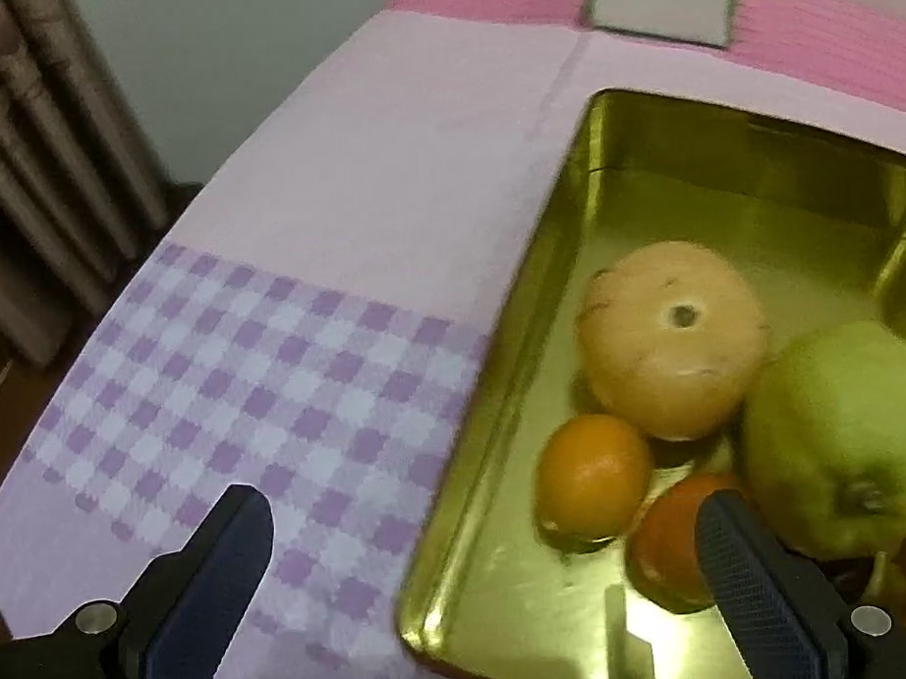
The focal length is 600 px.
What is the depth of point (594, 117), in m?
0.25
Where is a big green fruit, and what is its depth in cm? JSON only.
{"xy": [852, 431], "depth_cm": 11.7}
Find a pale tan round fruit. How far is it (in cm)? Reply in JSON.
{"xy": [672, 329], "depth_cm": 17.5}
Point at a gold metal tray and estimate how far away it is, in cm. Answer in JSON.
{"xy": [835, 227], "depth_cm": 25.1}
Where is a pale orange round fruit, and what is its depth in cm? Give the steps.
Pixel: (595, 467)
Edges: (585, 540), (601, 414)
Span in pixels = sqrt((601 - 585)**2 + (540 - 414)**2) = 127 px
Real span ~ 3.8 cm
Depth = focal length * real span / span in pixels = 600 * 3.8 / 127 = 18.0 cm
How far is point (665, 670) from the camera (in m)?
0.16
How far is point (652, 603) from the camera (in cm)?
17.4
